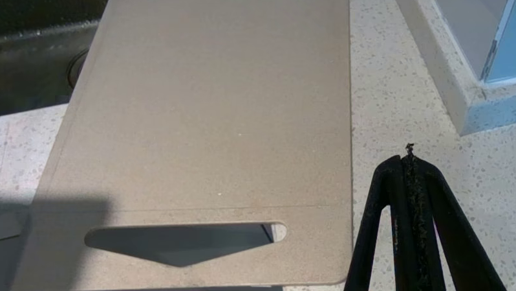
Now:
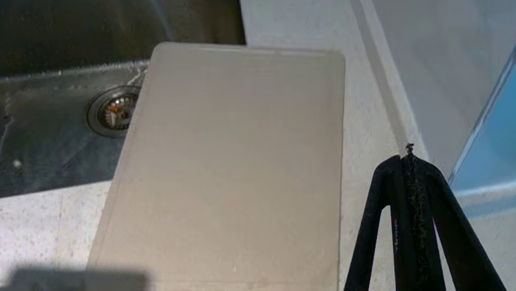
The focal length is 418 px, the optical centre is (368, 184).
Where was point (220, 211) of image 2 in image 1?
[201, 129]
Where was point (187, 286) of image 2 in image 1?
[159, 216]
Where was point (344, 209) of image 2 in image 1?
[355, 119]
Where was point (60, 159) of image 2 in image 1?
hidden
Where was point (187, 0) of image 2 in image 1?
out of view
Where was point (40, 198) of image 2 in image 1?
out of view
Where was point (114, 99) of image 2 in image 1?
hidden
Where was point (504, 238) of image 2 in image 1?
out of view
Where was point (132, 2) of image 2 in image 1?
out of view
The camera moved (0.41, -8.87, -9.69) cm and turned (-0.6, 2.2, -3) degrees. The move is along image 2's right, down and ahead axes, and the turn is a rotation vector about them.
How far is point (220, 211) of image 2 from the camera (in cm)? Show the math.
Same point in image 1: (201, 129)
Lens distortion: small
With the camera's turn undone = (201, 129) rotated by (0.6, -2.2, 3) degrees = (185, 114)
Disparity in y = 114 − 211 = -97 px
Pixels from centre = 114 − 184 = -70 px
Depth = (focal length × move down − pixels from centre × move ahead) ÷ disparity = (418 × (-8.87) − (-70) × (-9.69)) ÷ (-97) = (-3707.66 − 678.3) ÷ (-97) = -4385.96 ÷ (-97) = 45.2 cm
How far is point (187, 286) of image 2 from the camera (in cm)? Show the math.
Same point in image 1: (159, 216)
Lens distortion: small
With the camera's turn undone = (159, 216) rotated by (0.6, -2.2, 3) degrees = (137, 201)
Disparity in y = 201 − 286 = -85 px
Pixels from centre = 201 − 184 = 17 px
Depth = (focal length × move down − pixels from centre × move ahead) ÷ disparity = (418 × (-8.87) − 17 × (-9.69)) ÷ (-85) = (-3707.66 − (-164.73)) ÷ (-85) = -3542.93 ÷ (-85) = 41.7 cm
